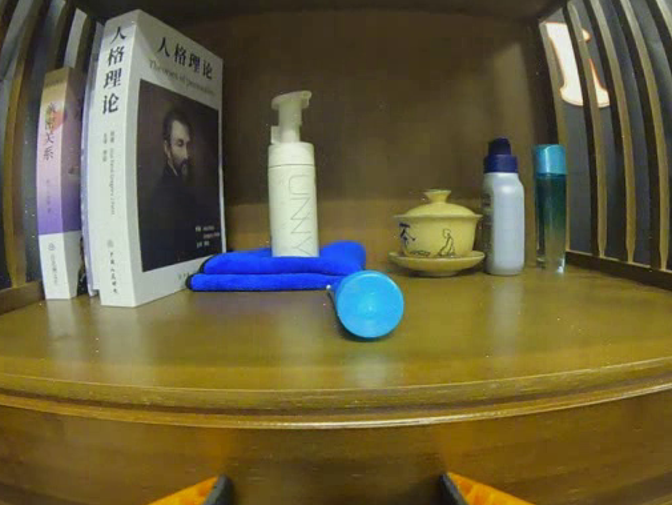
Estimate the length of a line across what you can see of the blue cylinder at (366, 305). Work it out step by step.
Actual span ≈ 3.4 cm
Edges: (335, 316), (402, 294)
Span in the image = √((402 − 335)² + (316 − 294)²) = 71 px
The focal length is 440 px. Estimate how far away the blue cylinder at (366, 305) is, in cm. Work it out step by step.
Distance = focal length × actual span / span in the image = 440 × 3.4 / 71 = 21.1 cm
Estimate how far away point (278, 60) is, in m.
0.439
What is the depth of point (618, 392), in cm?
13.9
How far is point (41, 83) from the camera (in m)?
0.280
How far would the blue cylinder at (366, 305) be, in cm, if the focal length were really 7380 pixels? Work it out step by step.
Distance = focal length × actual span / span in the image = 7380 × 3.4 / 71 = 353.4 cm
